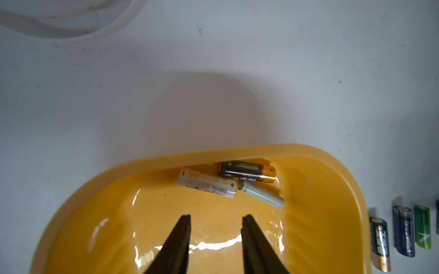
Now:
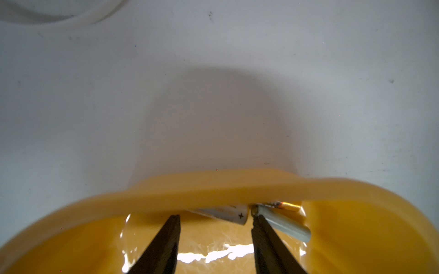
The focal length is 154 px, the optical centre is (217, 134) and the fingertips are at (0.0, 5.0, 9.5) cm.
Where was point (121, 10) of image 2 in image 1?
[127, 26]
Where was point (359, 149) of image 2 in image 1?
[319, 135]
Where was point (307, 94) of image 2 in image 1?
[278, 93]
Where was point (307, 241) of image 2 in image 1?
[281, 207]
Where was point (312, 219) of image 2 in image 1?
[284, 188]
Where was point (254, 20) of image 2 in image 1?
[235, 34]
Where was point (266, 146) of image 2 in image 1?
[248, 136]
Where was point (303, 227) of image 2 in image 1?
[279, 197]
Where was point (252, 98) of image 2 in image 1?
[235, 97]
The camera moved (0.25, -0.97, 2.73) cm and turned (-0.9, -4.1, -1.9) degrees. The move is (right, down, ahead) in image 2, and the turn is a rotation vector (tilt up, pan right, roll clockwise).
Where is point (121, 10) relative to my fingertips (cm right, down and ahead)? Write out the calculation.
In image 1: (127, 26)
Lens distortion: small
With the camera's turn undone = (127, 26) rotated by (0.9, 4.1, 1.9) degrees = (144, 24)
Shift in x = 144 − 121 = 23 px
Pixels from centre = 144 − 217 = -73 px
Depth = (focal length × move right − pixels from centre × move ahead) / shift = (154 × 0.25 − (-73) × 2.73) / 23 = (38.5 − (-199.29)) / 23 = 237.79 / 23 = 10.3 cm
Right of the camera ≈ -6.4 cm
Down from the camera ≈ -7.8 cm
Offset = (right, down, depth) − fingertips = (-6.4, -7.8, 10.3) − (0.0, 5.0, 9.5) = (-6.4, -12.8, 0.8) cm
Would the fingertips close on that exact spot? no
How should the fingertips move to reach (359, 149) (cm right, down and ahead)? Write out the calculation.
In image 1: (319, 135)
Lens distortion: small
With the camera's turn undone = (319, 135) rotated by (0.9, 4.1, 1.9) degrees = (336, 136)
Shift in x = 336 − 359 = -23 px
Pixels from centre = 336 − 217 = 119 px
Depth = (focal length × move right − pixels from centre × move ahead) / shift = (154 × 0.25 − 119 × 2.73) / (-23) = (38.5 − 324.87) / (-23) = -286.37 / (-23) = 12.5 cm
Right of the camera = (x − centre x) × depth / focal length = (359 − 217) × 12.5 / 154 = 11.5 cm
Down from the camera = (y − centre y) × depth / focal length = (149 − 134) × 12.5 / 154 = 1.2 cm
Offset = (right, down, depth) − fingertips = (11.5, 1.2, 12.5) − (0.0, 5.0, 9.5) = (11.5, -3.8, 3.0) cm
Would the fingertips close on that exact spot? no
